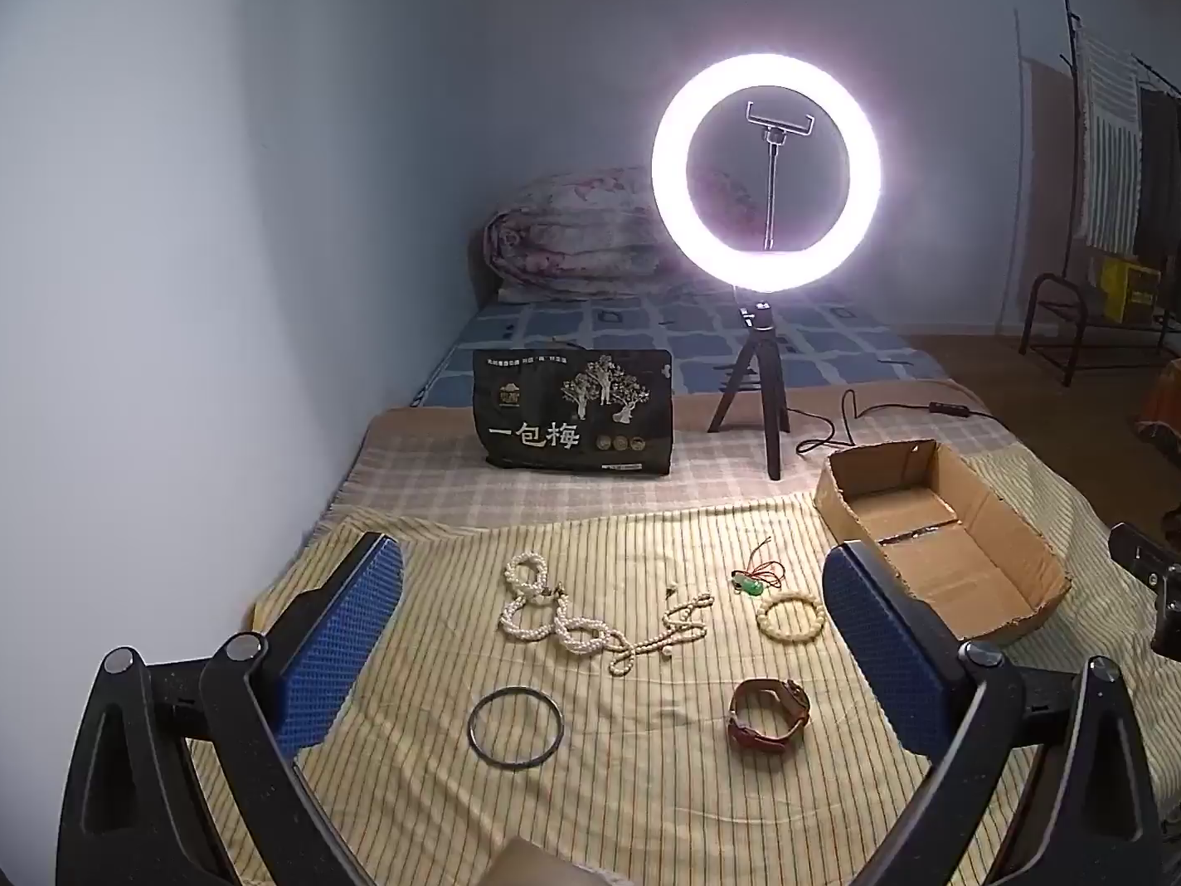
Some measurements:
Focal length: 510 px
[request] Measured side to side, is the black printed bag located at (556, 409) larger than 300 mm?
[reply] no
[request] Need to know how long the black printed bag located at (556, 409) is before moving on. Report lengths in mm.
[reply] about 238 mm
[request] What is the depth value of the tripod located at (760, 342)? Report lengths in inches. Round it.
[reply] about 23 in
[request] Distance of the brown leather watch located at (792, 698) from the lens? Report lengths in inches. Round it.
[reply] about 12 in
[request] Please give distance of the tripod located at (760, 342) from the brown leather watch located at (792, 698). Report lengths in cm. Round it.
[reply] about 39 cm
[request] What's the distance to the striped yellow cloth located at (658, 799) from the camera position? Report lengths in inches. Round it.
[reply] about 10 in
